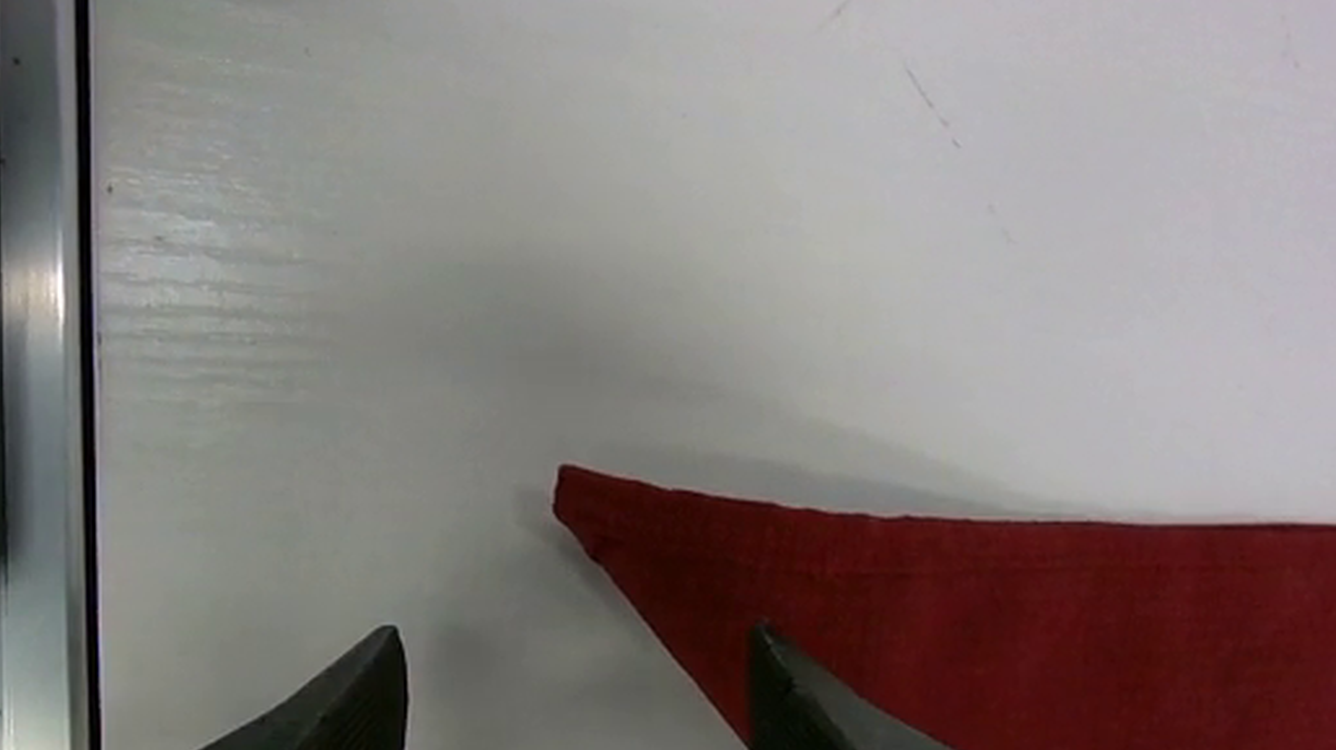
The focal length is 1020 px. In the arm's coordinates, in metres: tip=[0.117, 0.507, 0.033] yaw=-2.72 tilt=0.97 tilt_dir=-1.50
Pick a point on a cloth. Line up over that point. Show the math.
Cloth: at (1202, 686)
Going straight down, the gripper lands at: (507, 640)
Offset right in the picture ≈ 0.179 m
Offset up in the picture ≈ -0.020 m
Picture right, in the arm's axes = (cos(yaw), sin(yaw)) = (cos(-2.72), sin(-2.72)) = (-0.912, -0.409)
Picture up, in the arm's axes = (-sin(yaw), cos(yaw)) = (0.409, -0.912)
Move = offset right × picture right + offset up × picture up = 0.179 × (-0.912, -0.409) + (-0.020) × (0.409, -0.912) = (-0.171, -0.055) m
New position = tip + move = (0.117, 0.507) + (-0.171, -0.055) = (-0.054, 0.452) m
Length of the move = √((-0.171)² + (-0.055)²) = 0.180 m
Lined up before moving (within 0.02 m)? 0.180 ≥ 0.02, so no
